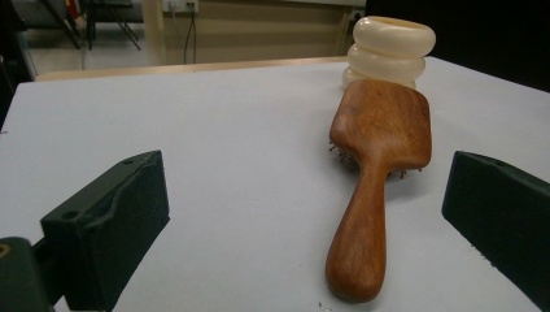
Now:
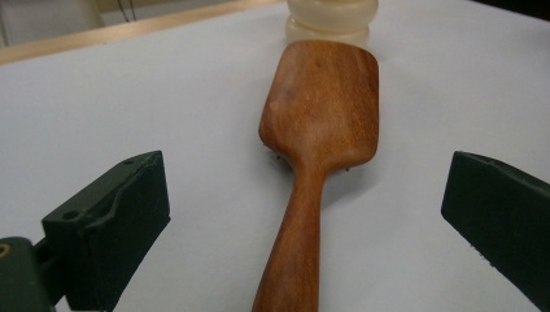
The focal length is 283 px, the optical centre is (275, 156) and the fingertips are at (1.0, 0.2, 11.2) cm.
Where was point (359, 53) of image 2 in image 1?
[413, 92]
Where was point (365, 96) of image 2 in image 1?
[419, 120]
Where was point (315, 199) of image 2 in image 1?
[381, 183]
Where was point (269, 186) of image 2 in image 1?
[334, 181]
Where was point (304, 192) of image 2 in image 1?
[372, 177]
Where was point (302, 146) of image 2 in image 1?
[369, 145]
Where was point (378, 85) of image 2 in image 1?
[429, 115]
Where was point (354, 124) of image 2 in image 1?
[411, 136]
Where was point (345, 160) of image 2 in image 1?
[404, 161]
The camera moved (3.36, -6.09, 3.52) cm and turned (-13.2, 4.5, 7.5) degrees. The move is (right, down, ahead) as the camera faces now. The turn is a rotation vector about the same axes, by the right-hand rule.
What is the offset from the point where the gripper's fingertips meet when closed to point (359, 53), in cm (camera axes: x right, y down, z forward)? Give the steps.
Match in image 1: (413, 92)
Lens distortion: small
Corrected for the turn = (413, 92) rotated by (13.2, -4.5, -7.5) degrees = (383, 4)
Parallax in y = 4 - 53 = -49 px
Pixels from centre = 4 - 156 = -152 px
Depth = (focal length * move down - pixels from centre * move ahead) / parallax = (283 * (-6.09) - (-152) * 3.52) / (-49) = (-1723.47 - (-535.04)) / (-49) = -1188.43 / (-49) = 24.3 cm
Right of the camera: about 7.4 cm
Down from the camera: about -8.9 cm
From the fingertips = (right, down, depth) - fingertips = (7.4, -8.9, 24.3) - (1.0, 0.2, 11.2) = (6.4, -9.1, 13.1) cm
Between the fingers? no
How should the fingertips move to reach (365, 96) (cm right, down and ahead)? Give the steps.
Match in image 1: (419, 120)
Lens distortion: small
Corrected for the turn = (419, 120) rotated by (13.2, -4.5, -7.5) degrees = (390, 35)
Parallax in y = 35 - 96 = -61 px
Pixels from centre = 35 - 156 = -121 px
Depth = (focal length * move down - pixels from centre * move ahead) / parallax = (283 * (-6.09) - (-121) * 3.52) / (-61) = (-1723.47 - (-425.92)) / (-61) = -1297.55 / (-61) = 21.3 cm
Right of the camera = (x - centre x) * depth / focal length = (365 - 275) * 21.3 / 283 = 6.8 cm
Down from the camera = (y - centre y) * depth / focal length = (96 - 156) * 21.3 / 283 = -4.5 cm
From the fingertips = (right, down, depth) - fingertips = (6.8, -4.5, 21.3) - (1.0, 0.2, 11.2) = (5.8, -4.7, 10.1) cm
Between the fingers? no
